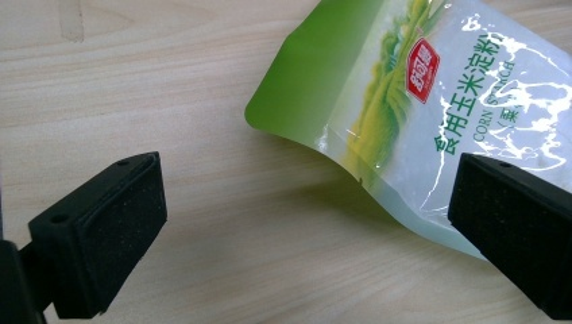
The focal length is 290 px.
1. Distance of point <447, 266> from the lens?
about 15.8 cm
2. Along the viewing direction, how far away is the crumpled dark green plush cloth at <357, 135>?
not in the image
